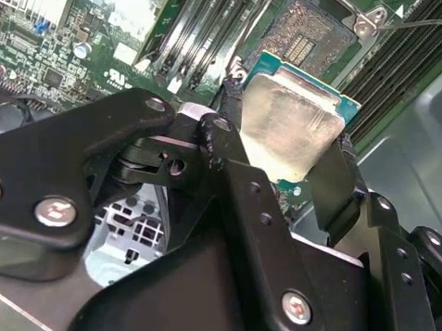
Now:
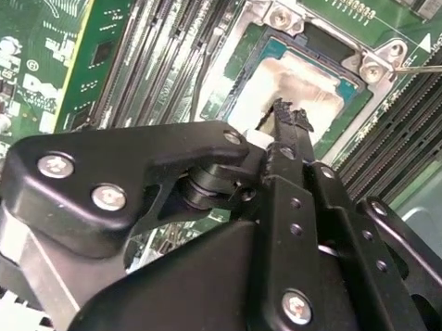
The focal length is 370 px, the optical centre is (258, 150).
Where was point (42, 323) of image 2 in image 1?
hidden
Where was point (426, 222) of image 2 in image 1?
[395, 147]
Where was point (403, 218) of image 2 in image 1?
[378, 144]
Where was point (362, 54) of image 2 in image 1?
[357, 15]
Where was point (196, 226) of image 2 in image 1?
hidden
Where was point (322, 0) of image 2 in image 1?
out of view
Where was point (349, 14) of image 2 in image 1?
out of view
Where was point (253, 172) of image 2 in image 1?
moved
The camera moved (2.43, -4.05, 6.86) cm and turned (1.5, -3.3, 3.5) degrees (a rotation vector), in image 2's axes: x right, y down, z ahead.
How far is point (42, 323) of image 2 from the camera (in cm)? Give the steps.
Match in image 1: hidden, so can't triangulate
Estimated depth ≈ 24.0 cm
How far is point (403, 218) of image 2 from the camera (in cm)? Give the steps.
Match in image 1: (378, 144)
Lens distortion: small
With the camera's turn undone = (378, 144) rotated by (-1.5, 3.3, -3.5) degrees = (402, 146)
Parallax in y = 146 − 218 = -72 px
Pixels from centre = 146 − 150 = -4 px
Depth = (focal length × move down − pixels from centre × move ahead) / parallax = (370 × (-4.05) − (-4) × 6.86) / (-72) = (-1498.5 − (-27.44)) / (-72) = -1471.06 / (-72) = 20.4 cm
